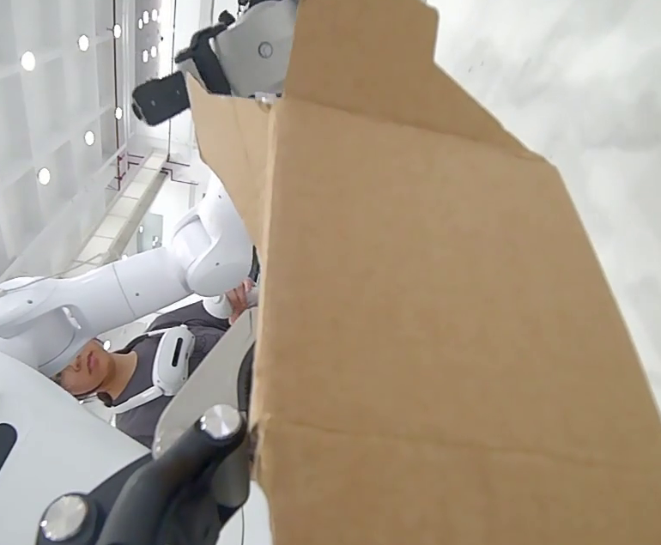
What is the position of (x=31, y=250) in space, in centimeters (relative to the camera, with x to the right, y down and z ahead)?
(-411.4, -33.4, 512.2)

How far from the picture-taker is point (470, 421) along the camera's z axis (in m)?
0.071

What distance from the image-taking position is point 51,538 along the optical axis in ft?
0.190

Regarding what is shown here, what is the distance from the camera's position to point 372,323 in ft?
0.249

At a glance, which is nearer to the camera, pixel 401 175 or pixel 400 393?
pixel 400 393

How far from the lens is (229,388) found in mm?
93

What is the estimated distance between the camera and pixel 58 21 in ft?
16.976

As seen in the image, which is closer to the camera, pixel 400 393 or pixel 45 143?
pixel 400 393

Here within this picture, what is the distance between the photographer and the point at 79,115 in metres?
5.888

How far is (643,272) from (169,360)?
0.846 meters

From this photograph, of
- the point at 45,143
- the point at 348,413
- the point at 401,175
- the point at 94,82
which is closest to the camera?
the point at 348,413

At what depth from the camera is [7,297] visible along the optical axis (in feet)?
1.568

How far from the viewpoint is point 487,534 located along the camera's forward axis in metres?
0.062

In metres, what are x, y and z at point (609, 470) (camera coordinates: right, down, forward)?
(0.051, 0.036, 0.074)

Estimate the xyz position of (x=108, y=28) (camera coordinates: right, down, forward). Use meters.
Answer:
(-3.565, -3.946, 6.293)

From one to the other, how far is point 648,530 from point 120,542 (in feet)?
0.293

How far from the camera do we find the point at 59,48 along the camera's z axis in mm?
5276

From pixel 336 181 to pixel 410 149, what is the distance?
2.1cm

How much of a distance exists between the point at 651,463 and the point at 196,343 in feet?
3.097

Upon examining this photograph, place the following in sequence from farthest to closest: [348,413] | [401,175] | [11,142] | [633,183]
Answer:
[11,142]
[633,183]
[401,175]
[348,413]

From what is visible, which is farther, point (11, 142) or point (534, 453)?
point (11, 142)

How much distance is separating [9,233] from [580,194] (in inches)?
246.86

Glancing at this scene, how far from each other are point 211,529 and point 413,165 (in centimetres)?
8.7
